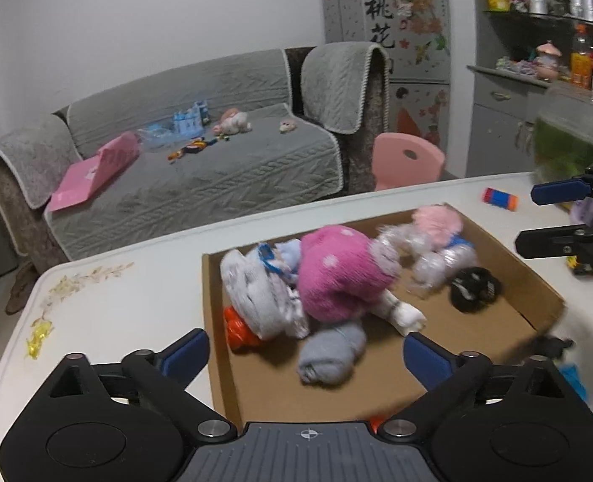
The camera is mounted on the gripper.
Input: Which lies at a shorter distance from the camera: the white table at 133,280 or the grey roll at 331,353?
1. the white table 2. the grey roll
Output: 2
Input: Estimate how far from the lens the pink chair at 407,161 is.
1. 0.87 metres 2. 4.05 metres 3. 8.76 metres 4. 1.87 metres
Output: 1
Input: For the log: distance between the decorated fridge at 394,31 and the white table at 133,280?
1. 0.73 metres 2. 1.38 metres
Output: 2
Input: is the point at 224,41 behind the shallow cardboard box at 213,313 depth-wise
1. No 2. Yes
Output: 2
